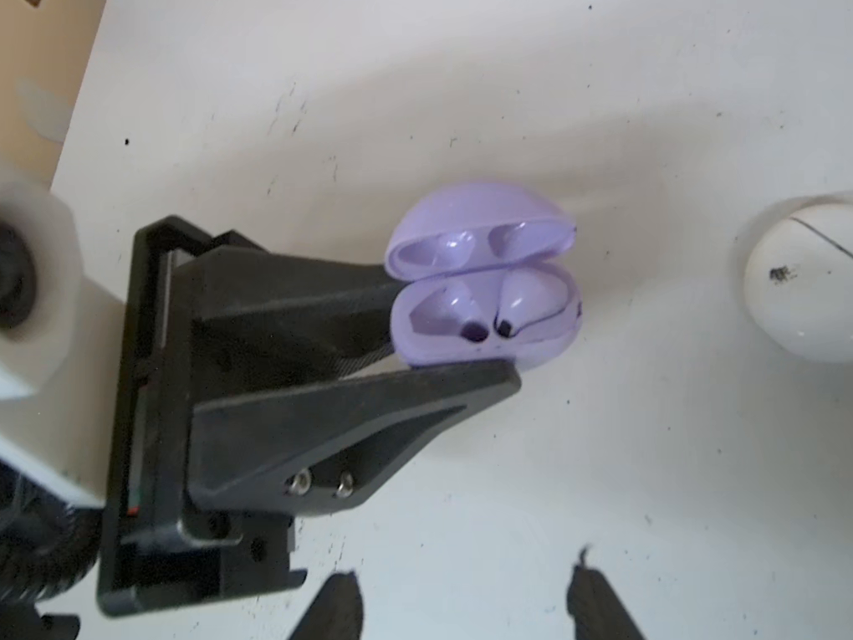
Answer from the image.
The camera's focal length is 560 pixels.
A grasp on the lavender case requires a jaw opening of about 4.4 centimeters.
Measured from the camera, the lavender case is 14.0 centimeters away.
